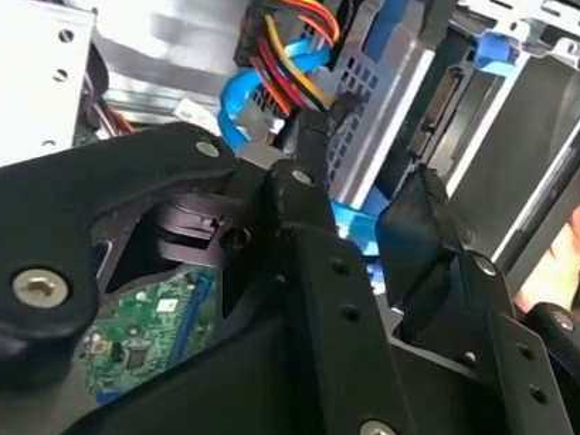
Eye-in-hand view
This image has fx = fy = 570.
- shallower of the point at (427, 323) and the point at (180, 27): The point at (427, 323).
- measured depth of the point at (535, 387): 0.084 metres.
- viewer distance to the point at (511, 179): 0.262 metres.
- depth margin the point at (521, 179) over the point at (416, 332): 0.135 metres.
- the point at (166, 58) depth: 0.316 metres.
